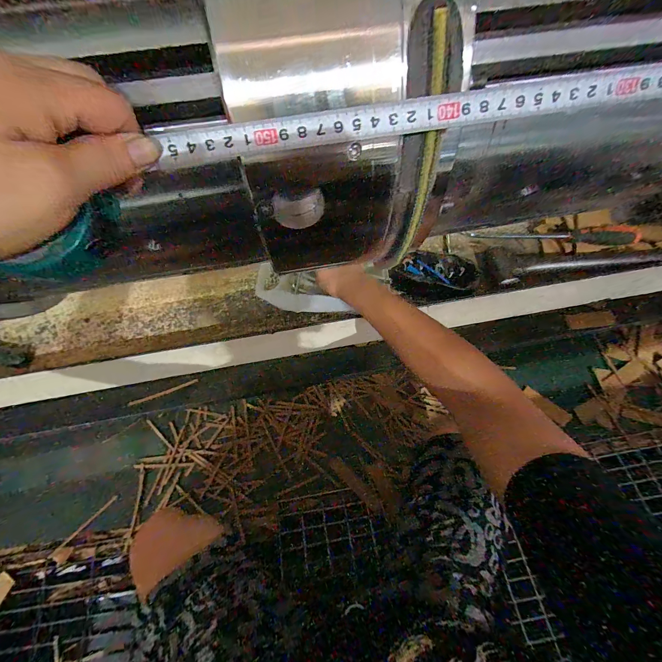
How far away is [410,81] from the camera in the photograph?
0.16 metres

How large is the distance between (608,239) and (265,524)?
972 millimetres

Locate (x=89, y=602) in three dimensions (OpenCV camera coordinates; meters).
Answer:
(-0.577, 0.649, 0.701)

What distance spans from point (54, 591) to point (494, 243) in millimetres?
1290

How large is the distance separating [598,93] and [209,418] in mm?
948

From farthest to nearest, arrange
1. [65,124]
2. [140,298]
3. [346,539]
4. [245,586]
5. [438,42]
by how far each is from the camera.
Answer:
[346,539] → [140,298] → [245,586] → [438,42] → [65,124]

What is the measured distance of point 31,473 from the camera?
0.77m

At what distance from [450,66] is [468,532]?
1.963 feet

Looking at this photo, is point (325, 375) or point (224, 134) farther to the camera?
point (325, 375)

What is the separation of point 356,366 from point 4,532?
981 mm

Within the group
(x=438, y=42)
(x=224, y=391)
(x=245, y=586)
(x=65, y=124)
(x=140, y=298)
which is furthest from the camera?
(x=224, y=391)

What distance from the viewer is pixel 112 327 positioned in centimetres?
53.8

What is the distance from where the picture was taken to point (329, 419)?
856 mm

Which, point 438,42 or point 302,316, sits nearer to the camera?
point 438,42

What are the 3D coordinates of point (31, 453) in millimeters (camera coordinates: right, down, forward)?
(-780, 320, 766)

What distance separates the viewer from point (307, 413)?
86.1 cm

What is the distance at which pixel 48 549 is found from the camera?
2.409 ft

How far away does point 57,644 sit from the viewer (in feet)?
2.16

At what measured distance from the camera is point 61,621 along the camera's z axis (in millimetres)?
694

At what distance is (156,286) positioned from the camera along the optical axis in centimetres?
57.2

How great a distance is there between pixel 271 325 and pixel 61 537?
0.82 meters

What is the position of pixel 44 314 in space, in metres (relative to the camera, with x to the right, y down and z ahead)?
(-0.539, -0.031, 0.552)

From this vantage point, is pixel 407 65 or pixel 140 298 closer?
pixel 407 65
